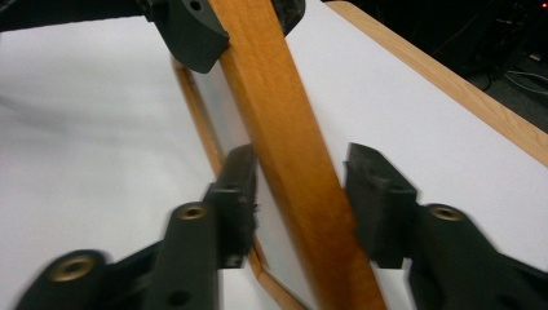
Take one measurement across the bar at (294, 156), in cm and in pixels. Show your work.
Physical span ≈ 2.1 cm
Edge pixels: (264, 168), (324, 145)
Span in pixels = sqrt((324 - 264)^2 + (168 - 145)^2) = 64 px
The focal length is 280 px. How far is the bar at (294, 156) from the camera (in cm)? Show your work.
Distance from the camera = focal length * physical span / span in pixels = 280 * 2.1 / 64 = 9.2 cm
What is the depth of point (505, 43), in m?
1.379
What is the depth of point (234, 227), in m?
0.074
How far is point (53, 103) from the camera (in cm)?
30.2
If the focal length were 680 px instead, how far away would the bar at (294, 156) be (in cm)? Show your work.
Distance from the camera = focal length * physical span / span in pixels = 680 * 2.1 / 64 = 22.3 cm
